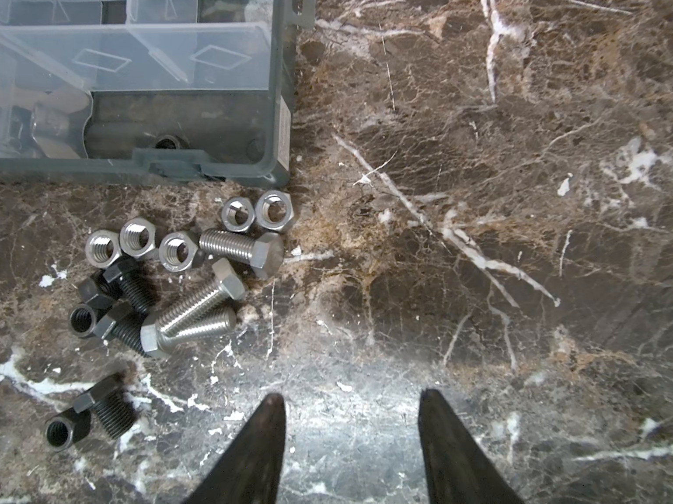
> After mirroring the image top-to-bottom, which would appear higher, the short black hex-head bolt seen at <122, 273> or the black nut seen at <66, 426>?
the black nut
> Where would you grab the black nut seen at <66, 426>, its right or left side, to pull it out toward the nearest side edge of the image?
left
> If the camera pans right, does the black nut seen at <66, 426> leave the frame earlier or later than whatever is at the centre right now?
earlier
> If one sentence says the short black hex-head bolt seen at <122, 273> is not left of centre and another says the short black hex-head bolt seen at <122, 273> is not right of centre, which sentence is correct, the first or the second?
the second
> If the camera image were accidentally flipped horizontally once, which side of the gripper would the short black hex-head bolt seen at <122, 273> be on, right or left?
right
> Once the picture is rotated 180 degrees, which would have the smaller top-origin y pixel value, the short black hex-head bolt seen at <122, 273> or the black nut seen at <66, 426>?
the black nut
